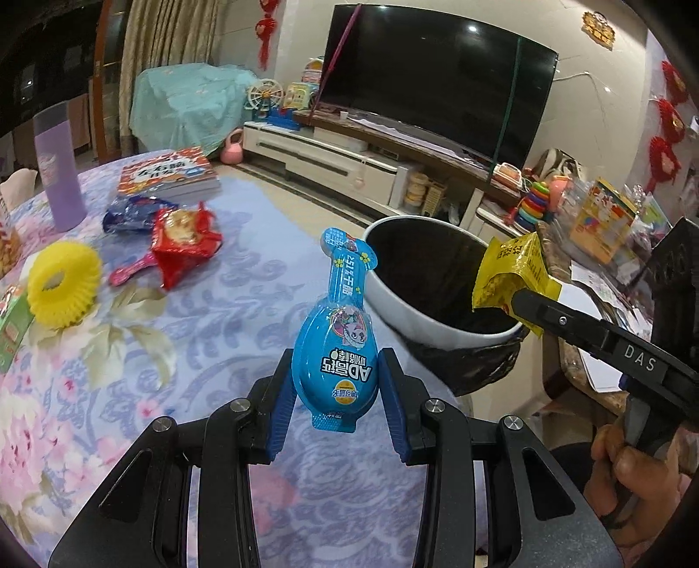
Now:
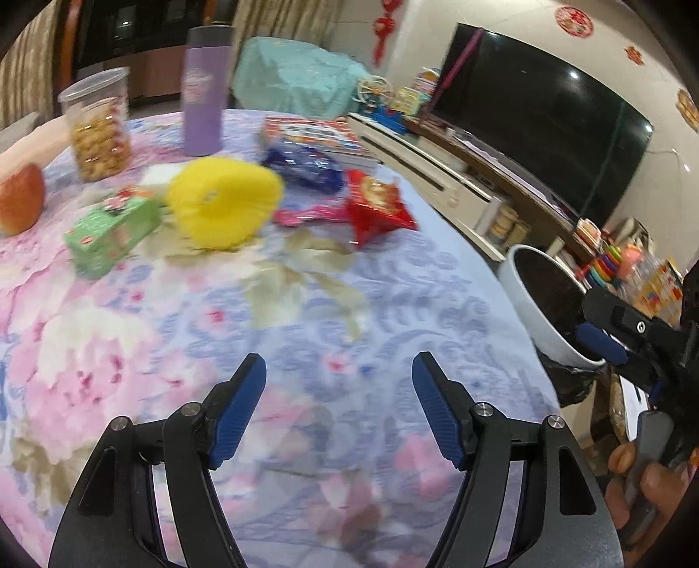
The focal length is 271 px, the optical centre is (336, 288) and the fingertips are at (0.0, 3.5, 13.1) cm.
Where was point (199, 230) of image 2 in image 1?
[45, 317]
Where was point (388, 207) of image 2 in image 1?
[193, 236]
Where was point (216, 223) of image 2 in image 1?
[59, 305]
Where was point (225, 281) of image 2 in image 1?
[72, 353]
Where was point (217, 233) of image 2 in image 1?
[60, 314]
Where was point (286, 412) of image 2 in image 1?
[116, 456]
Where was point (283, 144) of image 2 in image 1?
[115, 202]
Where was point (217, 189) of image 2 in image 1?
[47, 278]
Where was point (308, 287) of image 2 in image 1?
[126, 342]
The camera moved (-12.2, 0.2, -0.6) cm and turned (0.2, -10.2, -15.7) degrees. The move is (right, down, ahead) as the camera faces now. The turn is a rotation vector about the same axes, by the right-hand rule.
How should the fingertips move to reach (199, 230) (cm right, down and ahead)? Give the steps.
In image 1: (45, 317)
Lens distortion: too large to triangulate
Estimated depth ~ 17.5 cm
Right of the camera ~ -9.9 cm
Down from the camera ~ -4.2 cm
From the fingertips = (right, down, depth) - fingertips = (-9.9, -4.2, 17.5) - (0.0, 3.5, 13.1) = (-9.9, -7.7, 4.4) cm
Between the fingers? no
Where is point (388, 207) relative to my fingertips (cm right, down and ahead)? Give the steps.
In image 1: (193, 236)
Lens distortion: too large to triangulate
Estimated depth ~ 23.9 cm
Right of the camera ~ 4.8 cm
Down from the camera ~ -7.5 cm
From the fingertips = (right, down, depth) - fingertips = (4.8, -7.5, 23.9) - (0.0, 3.5, 13.1) = (4.8, -11.0, 10.8) cm
Between the fingers? no
